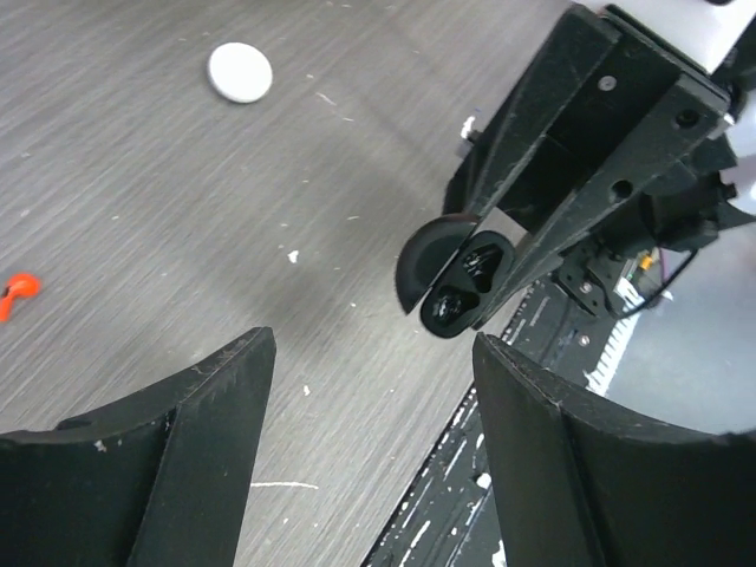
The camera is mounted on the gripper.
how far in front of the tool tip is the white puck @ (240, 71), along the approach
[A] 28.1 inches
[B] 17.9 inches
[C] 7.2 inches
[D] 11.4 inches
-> [D]
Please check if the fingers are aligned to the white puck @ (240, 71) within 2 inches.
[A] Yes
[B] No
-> [B]
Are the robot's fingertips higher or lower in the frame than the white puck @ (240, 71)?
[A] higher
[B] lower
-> [B]
